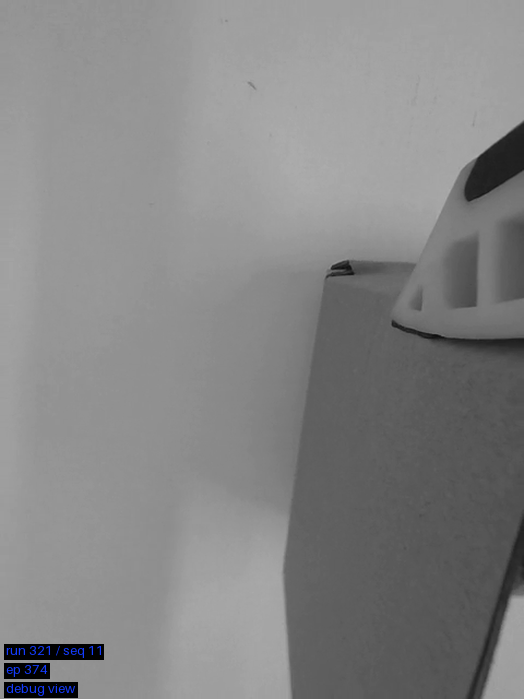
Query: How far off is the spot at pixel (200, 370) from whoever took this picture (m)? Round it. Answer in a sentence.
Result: I'd estimate 0.25m.
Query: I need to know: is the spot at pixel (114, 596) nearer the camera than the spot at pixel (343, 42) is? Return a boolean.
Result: False
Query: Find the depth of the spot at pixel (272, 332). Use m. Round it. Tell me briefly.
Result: Somewhere near 0.24m.
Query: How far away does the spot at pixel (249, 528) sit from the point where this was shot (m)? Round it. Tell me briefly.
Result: About 0.26m.
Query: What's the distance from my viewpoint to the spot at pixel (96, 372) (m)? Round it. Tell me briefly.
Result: 0.26m.
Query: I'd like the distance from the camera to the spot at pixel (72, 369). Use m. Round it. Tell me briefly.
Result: Depth: 0.26m.
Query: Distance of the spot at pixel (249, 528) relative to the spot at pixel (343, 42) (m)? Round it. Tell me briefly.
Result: Looks like 0.28m.
